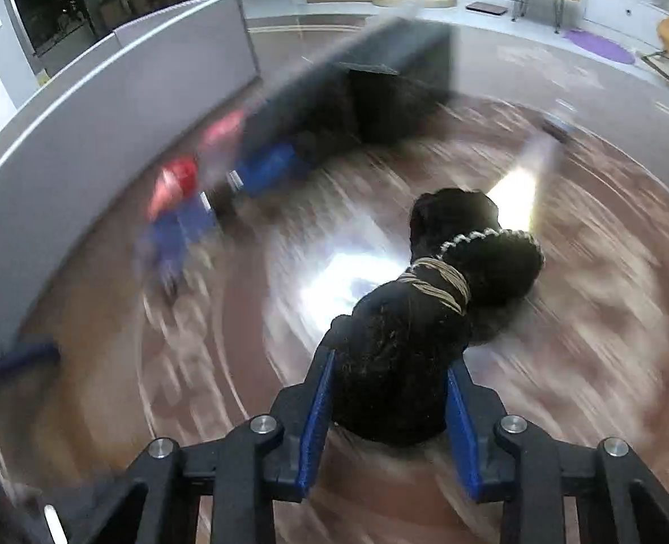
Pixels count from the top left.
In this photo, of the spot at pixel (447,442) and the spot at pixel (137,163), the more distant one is the spot at pixel (137,163).
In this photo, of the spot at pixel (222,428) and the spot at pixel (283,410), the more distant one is the spot at pixel (222,428).
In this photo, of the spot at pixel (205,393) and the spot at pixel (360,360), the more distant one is the spot at pixel (205,393).
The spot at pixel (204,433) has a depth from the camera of 13.1cm.
